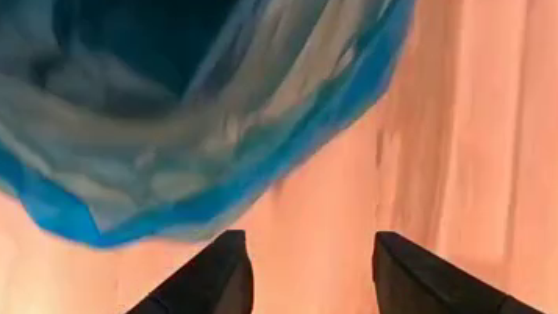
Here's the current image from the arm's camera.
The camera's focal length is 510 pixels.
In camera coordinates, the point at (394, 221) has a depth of 14.1 in.
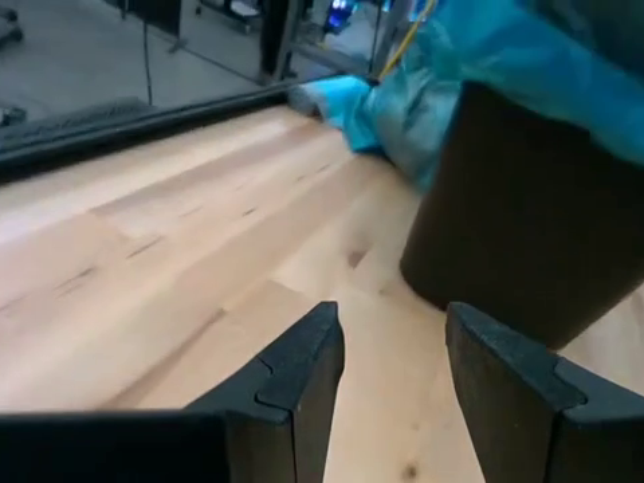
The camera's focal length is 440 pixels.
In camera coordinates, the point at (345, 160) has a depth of 18.8 in.
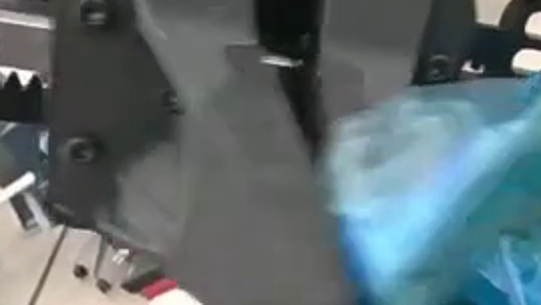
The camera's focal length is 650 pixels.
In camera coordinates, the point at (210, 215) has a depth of 3.3 in.
